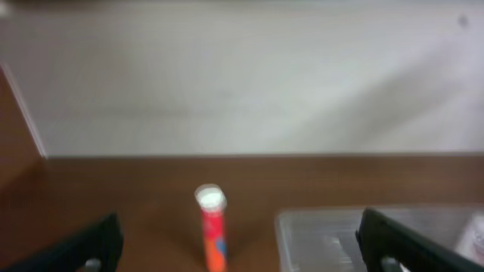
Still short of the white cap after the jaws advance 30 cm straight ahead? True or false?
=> False
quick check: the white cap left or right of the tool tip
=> Left
